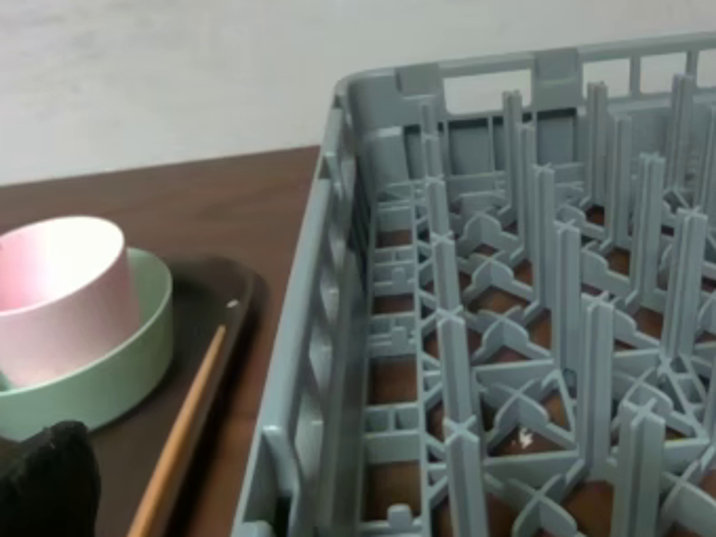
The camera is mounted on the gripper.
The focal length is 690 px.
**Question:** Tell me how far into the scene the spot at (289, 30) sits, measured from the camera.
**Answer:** Roughly 0.561 m.

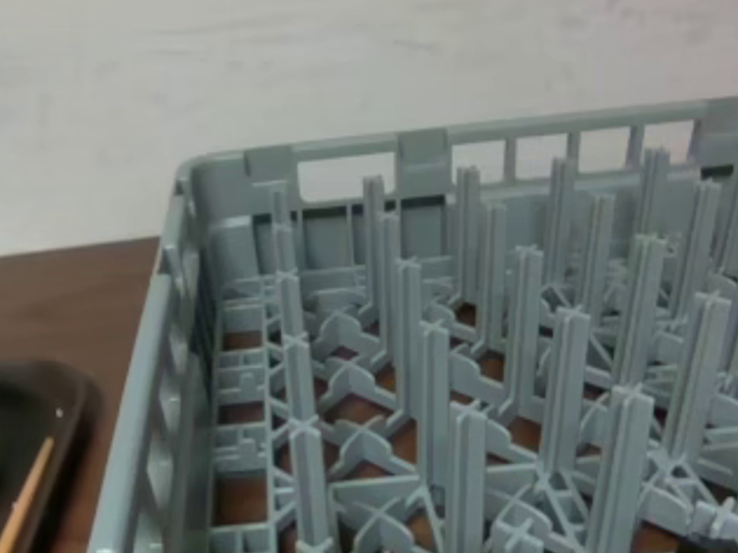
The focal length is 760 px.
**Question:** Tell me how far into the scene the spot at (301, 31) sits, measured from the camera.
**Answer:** Roughly 0.556 m.

